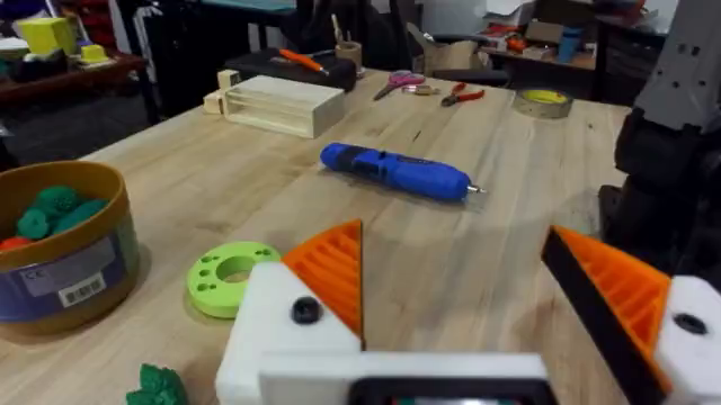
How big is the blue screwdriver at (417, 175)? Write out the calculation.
Actual size ≈ 22.0 cm
Endpoints: (323, 150), (480, 192)
Size in the image = √((480 − 323)² + (192 − 150)²) = 163 px
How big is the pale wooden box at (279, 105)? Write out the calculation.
Actual size ≈ 21.4 cm
Endpoints: (223, 95), (341, 117)
Size in the image = √((341 − 223)² + (117 − 95)²) = 120 px
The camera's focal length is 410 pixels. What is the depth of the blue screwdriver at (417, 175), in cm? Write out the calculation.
Depth = focal length × actual size ÷ size in the image = 410 × 22.0 ÷ 163 = 55.3 cm
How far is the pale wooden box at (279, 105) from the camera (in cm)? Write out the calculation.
Depth = focal length × actual size ÷ size in the image = 410 × 21.4 ÷ 120 = 73.1 cm
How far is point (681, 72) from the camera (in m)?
0.332
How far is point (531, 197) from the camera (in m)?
0.542
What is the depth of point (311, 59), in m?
0.807
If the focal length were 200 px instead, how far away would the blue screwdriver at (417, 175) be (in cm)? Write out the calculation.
Depth = focal length × actual size ÷ size in the image = 200 × 22.0 ÷ 163 = 27.0 cm
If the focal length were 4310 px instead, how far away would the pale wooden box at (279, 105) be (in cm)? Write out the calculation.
Depth = focal length × actual size ÷ size in the image = 4310 × 21.4 ÷ 120 = 768.6 cm
